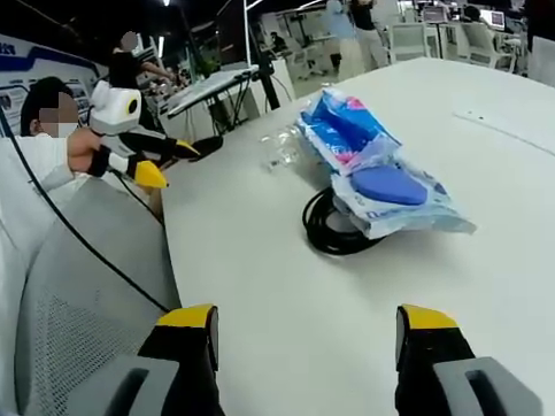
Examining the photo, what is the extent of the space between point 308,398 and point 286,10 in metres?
6.221

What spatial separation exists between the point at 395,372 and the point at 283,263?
0.525ft

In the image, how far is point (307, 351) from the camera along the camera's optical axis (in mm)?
177

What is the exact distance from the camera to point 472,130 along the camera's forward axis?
315 millimetres

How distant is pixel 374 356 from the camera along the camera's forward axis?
15.4cm

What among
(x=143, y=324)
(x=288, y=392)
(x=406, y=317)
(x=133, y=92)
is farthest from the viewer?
(x=133, y=92)

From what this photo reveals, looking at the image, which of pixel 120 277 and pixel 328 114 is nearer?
pixel 120 277

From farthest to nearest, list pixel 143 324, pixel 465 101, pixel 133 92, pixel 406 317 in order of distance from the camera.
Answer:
pixel 465 101 > pixel 133 92 > pixel 143 324 > pixel 406 317

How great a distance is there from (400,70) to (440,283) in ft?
2.763

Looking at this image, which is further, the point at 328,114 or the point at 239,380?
the point at 328,114

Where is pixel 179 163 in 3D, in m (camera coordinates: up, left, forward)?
(0.116, 0.266, 0.612)

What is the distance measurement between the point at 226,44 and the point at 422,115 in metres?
0.638

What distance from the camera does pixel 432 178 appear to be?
245mm

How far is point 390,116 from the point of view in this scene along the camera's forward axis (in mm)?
437

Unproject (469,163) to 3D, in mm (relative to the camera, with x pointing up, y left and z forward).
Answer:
(62, -272, 263)

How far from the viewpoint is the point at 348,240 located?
9.39 inches

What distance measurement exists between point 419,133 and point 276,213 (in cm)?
28.6

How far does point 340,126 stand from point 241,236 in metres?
0.196

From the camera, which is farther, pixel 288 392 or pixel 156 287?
pixel 156 287

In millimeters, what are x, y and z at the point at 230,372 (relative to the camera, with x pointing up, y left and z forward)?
(-149, 46, 180)

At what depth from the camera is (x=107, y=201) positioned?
0.322 meters

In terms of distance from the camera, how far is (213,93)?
56.0 cm

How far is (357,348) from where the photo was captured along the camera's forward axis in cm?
16.4
